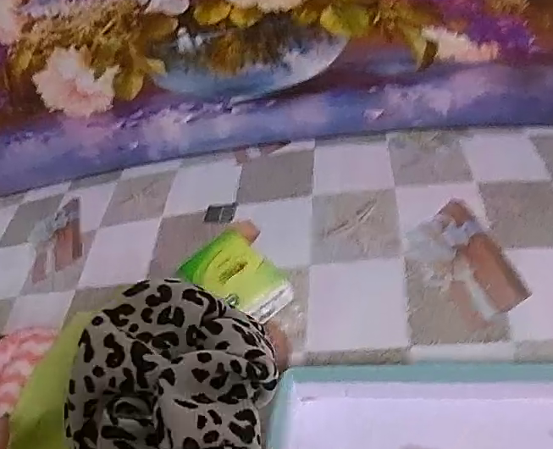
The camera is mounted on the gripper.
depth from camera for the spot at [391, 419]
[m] About 0.253 metres.
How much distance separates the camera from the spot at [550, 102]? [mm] About 394 millimetres.
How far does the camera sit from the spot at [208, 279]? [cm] About 32.5 centimetres.
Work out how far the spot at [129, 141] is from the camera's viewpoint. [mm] About 475 millimetres.
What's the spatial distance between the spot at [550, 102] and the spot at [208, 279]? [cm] About 32.3 centimetres.
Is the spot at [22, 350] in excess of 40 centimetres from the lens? No.
